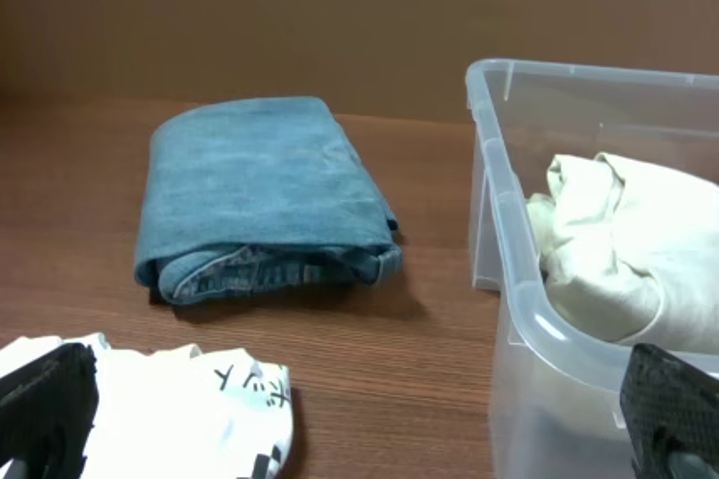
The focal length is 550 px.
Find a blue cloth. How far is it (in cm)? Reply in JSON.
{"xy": [267, 215], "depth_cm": 35.4}
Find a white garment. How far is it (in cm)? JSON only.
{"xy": [192, 419], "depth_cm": 24.3}
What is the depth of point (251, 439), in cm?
24.1
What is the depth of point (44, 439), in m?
0.08
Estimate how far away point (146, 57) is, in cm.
61.4
